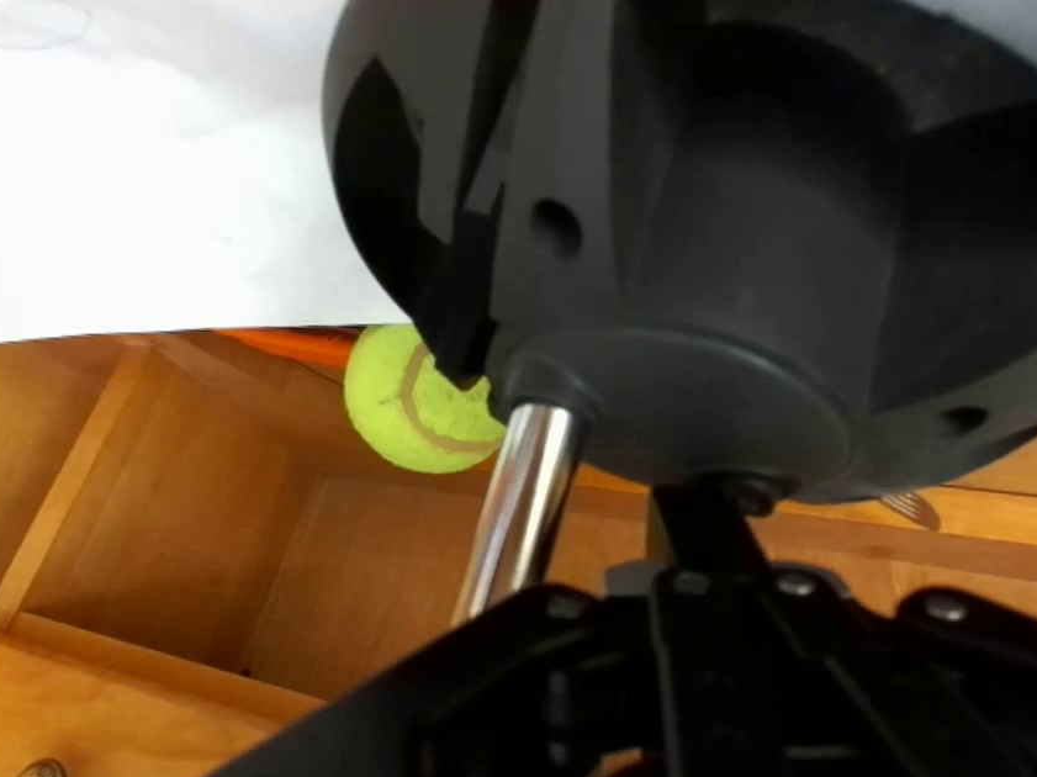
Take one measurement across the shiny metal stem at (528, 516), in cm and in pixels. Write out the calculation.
Real size ≈ 1.3 cm
Edges: (484, 504), (557, 525)
Apparent size = √((557 − 484)² + (525 − 504)²) = 76 px
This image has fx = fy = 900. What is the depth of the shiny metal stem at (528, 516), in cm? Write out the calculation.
Distance = focal length × real size ÷ apparent size = 900 × 1.3 ÷ 76 = 15.4 cm
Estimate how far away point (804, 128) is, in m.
0.153
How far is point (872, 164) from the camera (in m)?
0.158
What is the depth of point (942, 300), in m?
0.149
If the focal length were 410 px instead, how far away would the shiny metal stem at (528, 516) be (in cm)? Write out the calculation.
Distance = focal length × real size ÷ apparent size = 410 × 1.3 ÷ 76 = 7.0 cm
